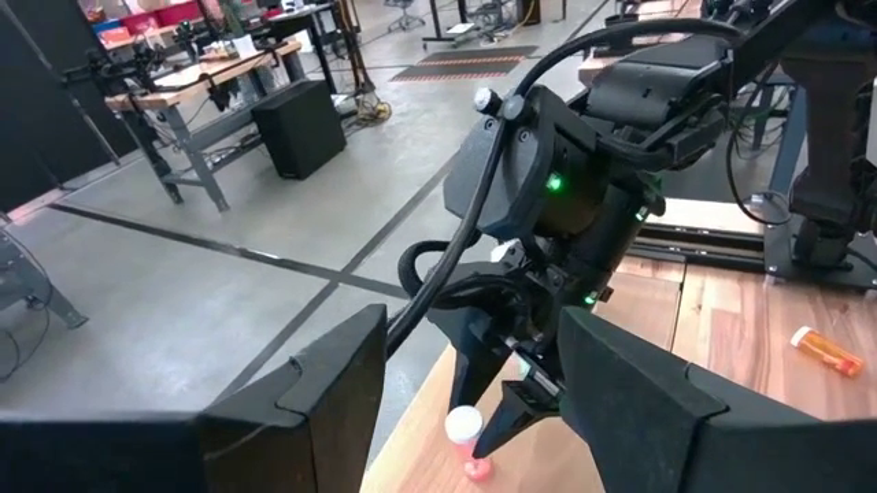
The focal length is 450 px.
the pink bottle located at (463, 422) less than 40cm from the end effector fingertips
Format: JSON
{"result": true}
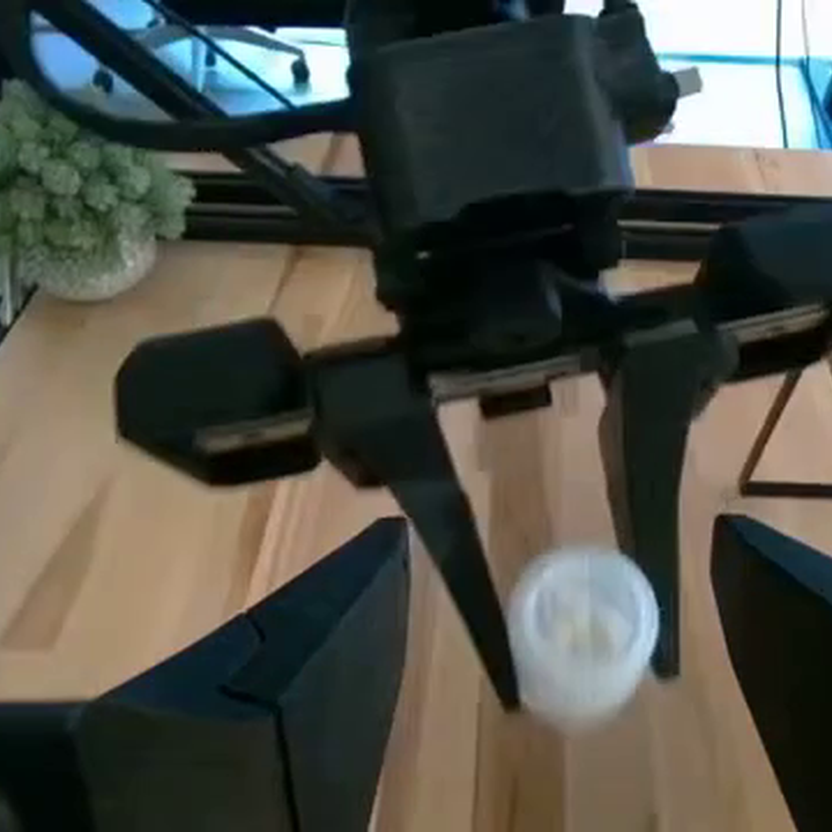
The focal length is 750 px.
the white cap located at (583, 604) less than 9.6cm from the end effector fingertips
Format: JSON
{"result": true}
